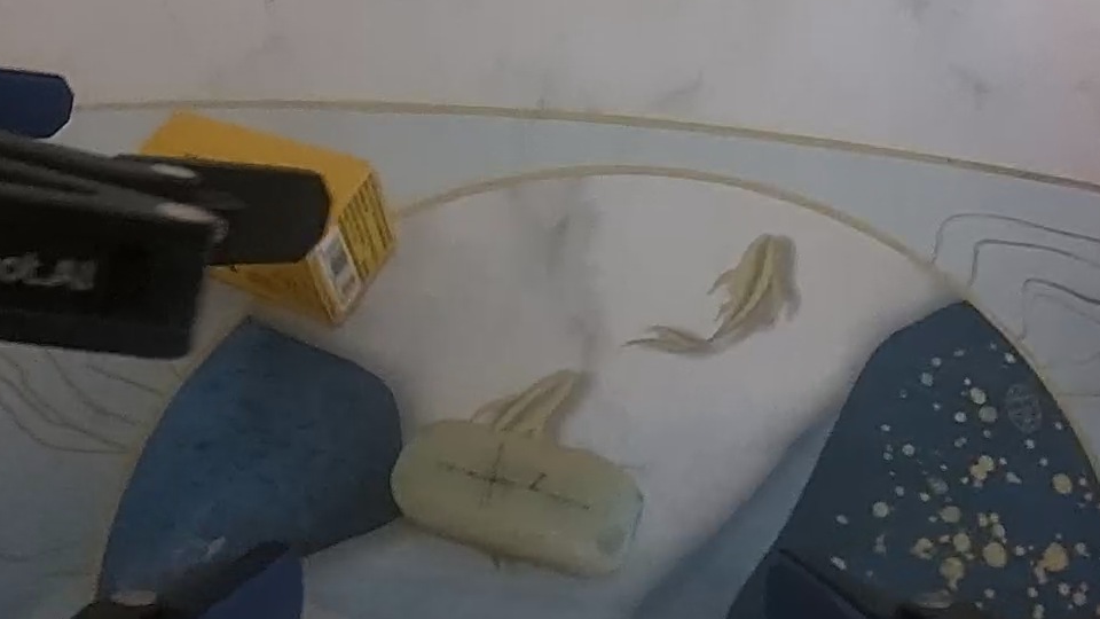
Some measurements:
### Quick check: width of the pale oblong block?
0.026m

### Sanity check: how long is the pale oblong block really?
0.052m

